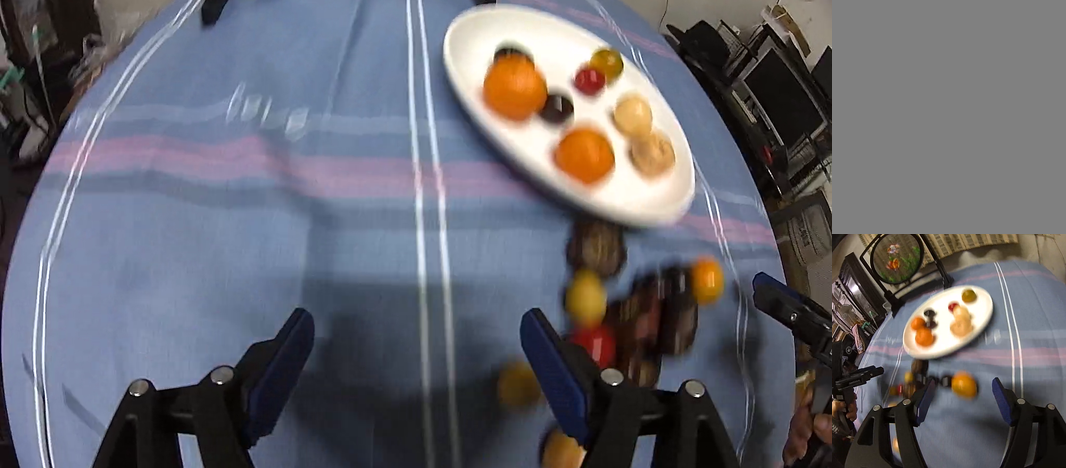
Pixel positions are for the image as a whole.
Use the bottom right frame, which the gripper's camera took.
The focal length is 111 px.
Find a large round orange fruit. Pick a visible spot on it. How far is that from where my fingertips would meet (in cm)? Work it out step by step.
Where the fingertips would meet: pixel (965, 382), depth ≈ 12.9 cm
Large round orange fruit: pixel (964, 384), depth ≈ 15.4 cm
Ahead = object depth - fingertip depth = 15.4 - 12.9 = 2.5 cm
Right of the fingertips ≈ -0.1 cm
Down from the fingertips ≈ 1.1 cm
Straight-line distance = √(ahead² + right² + down²) = √(2.5² + (-0.1)² + 1.1²) = 2.7 cm
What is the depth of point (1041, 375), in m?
0.135
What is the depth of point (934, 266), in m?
0.843
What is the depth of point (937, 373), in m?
0.214
